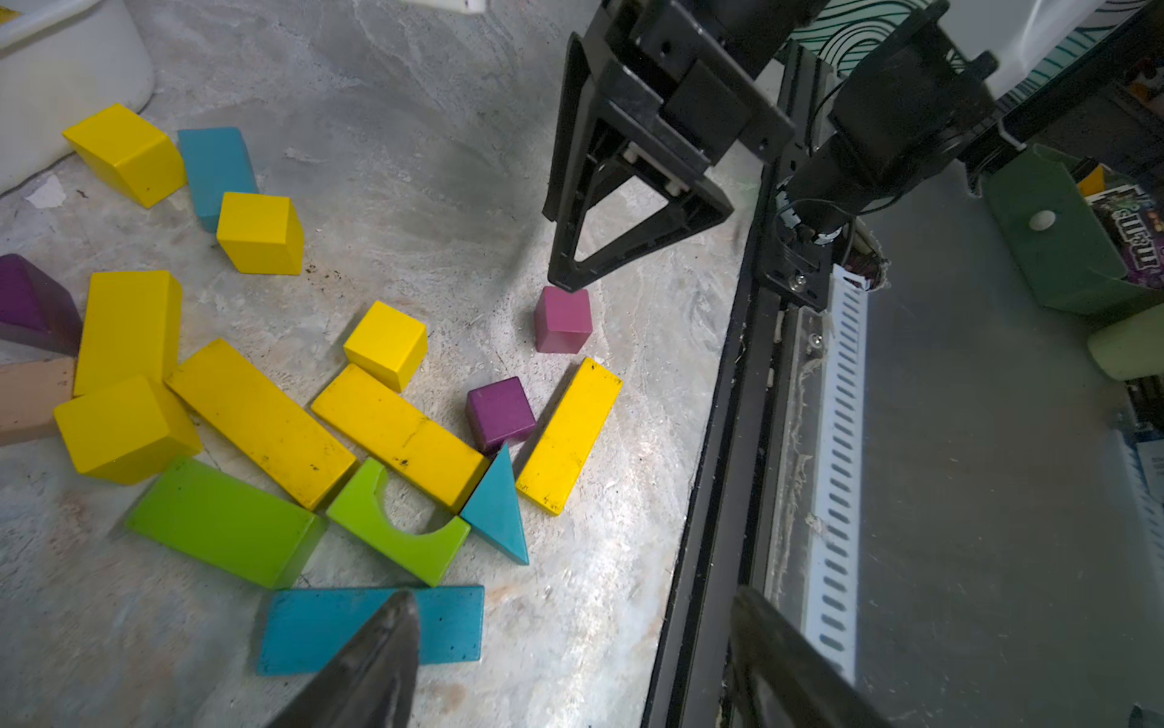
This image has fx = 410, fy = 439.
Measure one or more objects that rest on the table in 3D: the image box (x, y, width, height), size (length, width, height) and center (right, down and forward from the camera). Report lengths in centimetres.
1. yellow cube: [344, 301, 84, 92], [3.3, 3.2, 2.8], [-10.5, -0.6, 22.3] cm
2. yellow cube: [217, 192, 88, 83], [3.2, 3.0, 3.0], [-17.4, -6.5, 22.5] cm

